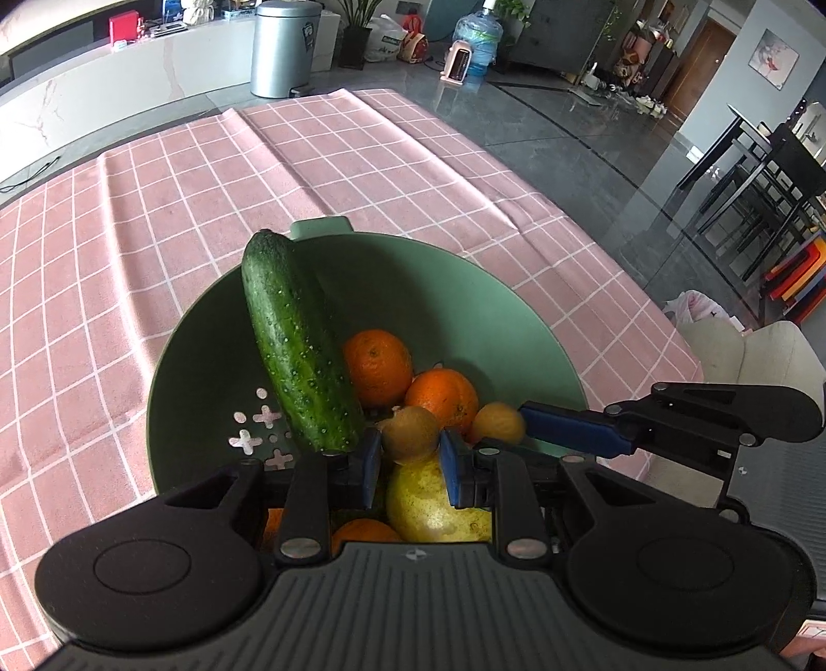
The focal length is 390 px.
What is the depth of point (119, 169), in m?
0.288
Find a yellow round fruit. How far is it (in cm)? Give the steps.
Location: (497, 420)
Endpoints: (472, 422), (524, 423)
Apparent size = sqrt((524 - 472)^2 + (423 - 422)^2) = 52 px
Physical size ≈ 2.3 cm
Depth = focal length * physical size / apparent size = 390 * 2.3 / 52 = 17.2 cm
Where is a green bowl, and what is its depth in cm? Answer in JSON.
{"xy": [454, 315], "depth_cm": 22.4}
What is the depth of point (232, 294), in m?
0.165
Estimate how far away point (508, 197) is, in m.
0.402
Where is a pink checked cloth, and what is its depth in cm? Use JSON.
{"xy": [107, 252], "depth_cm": 23.7}
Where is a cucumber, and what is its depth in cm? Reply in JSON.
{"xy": [299, 350], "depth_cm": 15.4}
